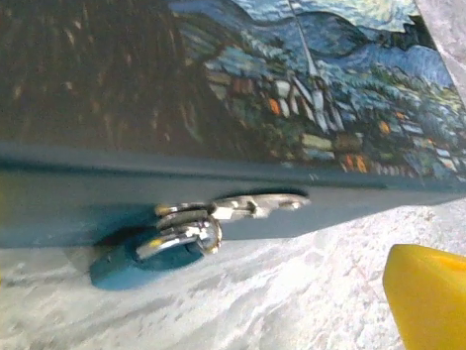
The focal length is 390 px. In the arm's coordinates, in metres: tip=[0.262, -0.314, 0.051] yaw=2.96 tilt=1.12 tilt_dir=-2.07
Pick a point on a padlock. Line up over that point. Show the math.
Padlock: pixel (144, 254)
Where the gripper would land: (185, 264)
Offset right in the image: about -0.009 m
Offset up in the image: about 0.001 m
Image right, in the arm's axes = (cos(yaw), sin(yaw)) = (cos(2.96), sin(2.96)) = (-0.984, 0.181)
Image up, in the arm's axes = (-sin(yaw), cos(yaw)) = (-0.181, -0.984)
Move = offset right * image right + offset up * image up = -0.009 * (-0.984, 0.181) + 0.001 * (-0.181, -0.984) = (0.009, -0.003) m
New position = tip + move = (0.262, -0.314) + (0.009, -0.003) = (0.271, -0.317) m
Length of the move = sqrt(0.009^2 + (-0.003)^2) = 0.009 m
Lined up to begin with (within 0.02 m)? 0.009 < 0.02, so yes
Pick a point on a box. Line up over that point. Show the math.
Box: pixel (259, 80)
Where the gripper would land: (185, 264)
Offset right in the image: about -0.006 m, ignoring height (the point only appears right of the landing spot because of the viewpoint)
Offset up in the image: about 0.027 m
Image right, in the arm's axes = (cos(yaw), sin(yaw)) = (cos(2.96), sin(2.96)) = (-0.984, 0.181)
Image up, in the arm's axes = (-sin(yaw), cos(yaw)) = (-0.181, -0.984)
Move = offset right * image right + offset up * image up = -0.006 * (-0.984, 0.181) + 0.027 * (-0.181, -0.984) = (0.001, -0.028) m
New position = tip + move = (0.262, -0.314) + (0.001, -0.028) = (0.263, -0.342) m
Length of the move = sqrt(0.001^2 + (-0.028)^2) = 0.028 m
Lined up to begin with (within 0.02 m)? 0.028 >= 0.02, so no
